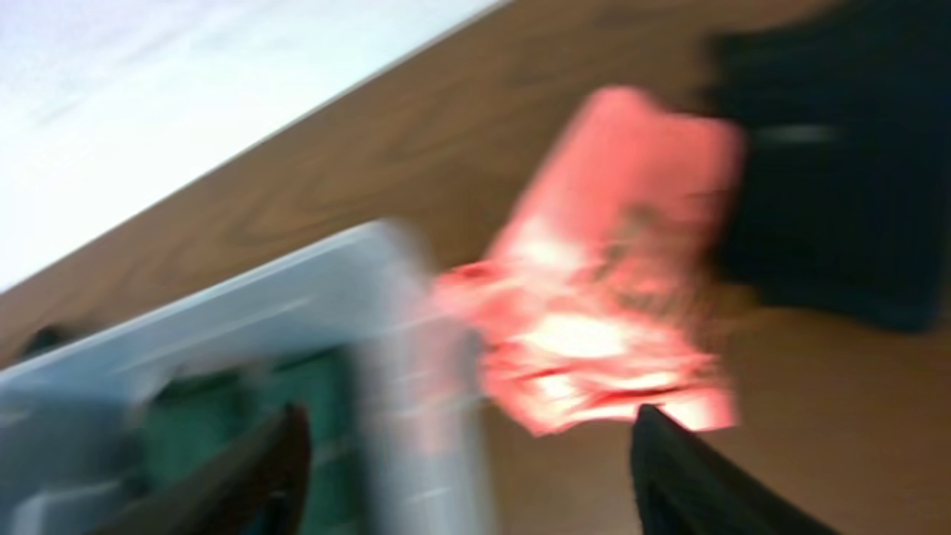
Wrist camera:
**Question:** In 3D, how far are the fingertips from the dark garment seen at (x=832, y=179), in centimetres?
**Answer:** 30.7

